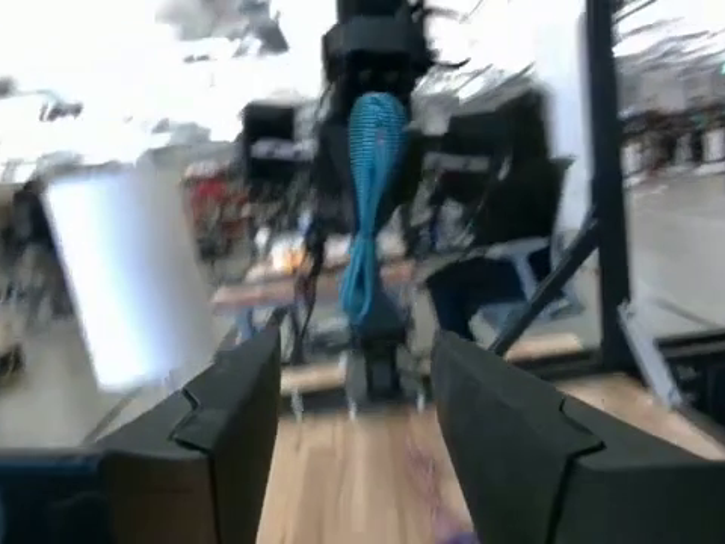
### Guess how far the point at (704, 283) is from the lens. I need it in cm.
Approximately 341.4 centimeters.

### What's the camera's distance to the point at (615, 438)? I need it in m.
Approximately 0.065 meters.

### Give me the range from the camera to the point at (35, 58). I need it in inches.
Approximately 154.6 inches.

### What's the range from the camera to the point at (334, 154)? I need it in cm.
Approximately 33.4 centimeters.

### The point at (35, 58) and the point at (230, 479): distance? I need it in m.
Approximately 5.112 meters.

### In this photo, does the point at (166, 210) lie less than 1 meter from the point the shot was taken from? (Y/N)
Y.

